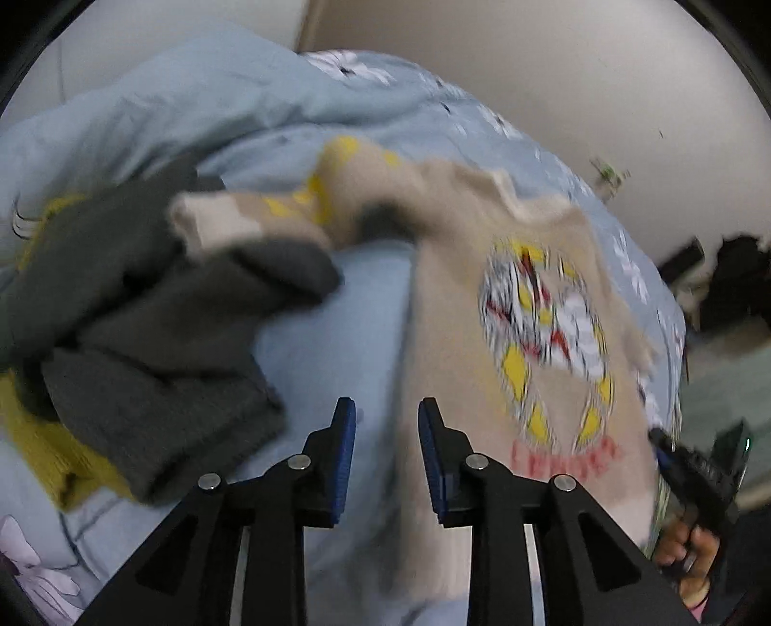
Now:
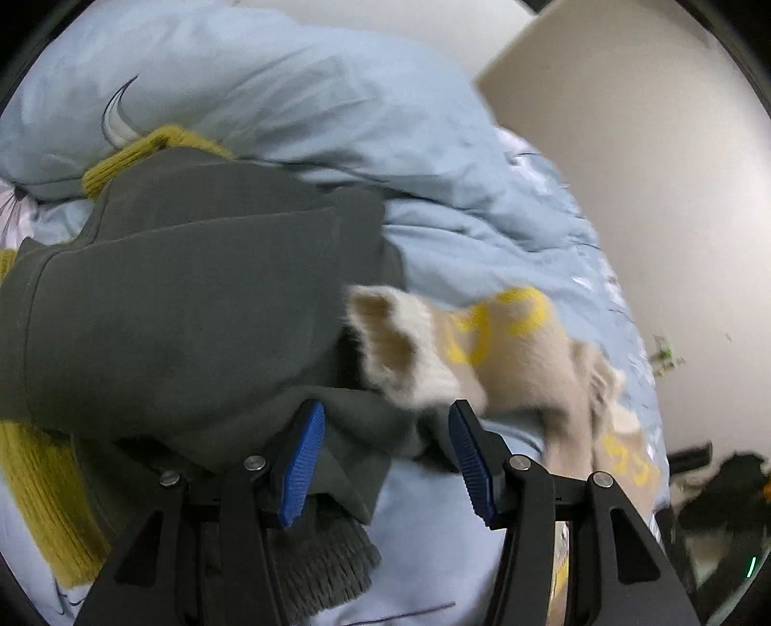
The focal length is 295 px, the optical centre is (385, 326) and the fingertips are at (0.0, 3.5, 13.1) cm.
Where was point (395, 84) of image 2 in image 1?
[173, 85]
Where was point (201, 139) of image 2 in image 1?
[73, 198]
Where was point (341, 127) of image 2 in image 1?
[148, 134]
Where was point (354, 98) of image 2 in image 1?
[148, 112]
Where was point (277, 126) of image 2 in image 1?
[111, 160]
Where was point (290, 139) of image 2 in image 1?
[123, 162]
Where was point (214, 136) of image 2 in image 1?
[80, 191]
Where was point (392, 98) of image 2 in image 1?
[172, 96]
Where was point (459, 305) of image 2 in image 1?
[294, 187]
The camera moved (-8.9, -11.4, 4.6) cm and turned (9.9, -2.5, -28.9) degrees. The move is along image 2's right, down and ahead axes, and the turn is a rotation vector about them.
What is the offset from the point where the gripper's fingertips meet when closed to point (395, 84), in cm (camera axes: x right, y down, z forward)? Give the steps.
In image 1: (173, 85)
Lens distortion: too large to triangulate
Depth ≈ 19.5 cm
Right of the camera ≈ 0.9 cm
Down from the camera ≈ -21.4 cm
From the fingertips = (right, down, depth) − fingertips = (0.9, -21.4, 19.5) − (0.0, 3.5, 13.1) = (0.9, -24.9, 6.4) cm
Would the fingertips close on that exact spot? no
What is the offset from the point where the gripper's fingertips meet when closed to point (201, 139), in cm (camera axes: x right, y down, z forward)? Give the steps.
In image 1: (73, 198)
Lens distortion: too large to triangulate
Depth ≈ 14.9 cm
Right of the camera ≈ -13.3 cm
Down from the camera ≈ -13.5 cm
From the fingertips = (right, down, depth) − fingertips = (-13.3, -13.5, 14.9) − (0.0, 3.5, 13.1) = (-13.3, -17.0, 1.8) cm
Would the fingertips close on that exact spot? no
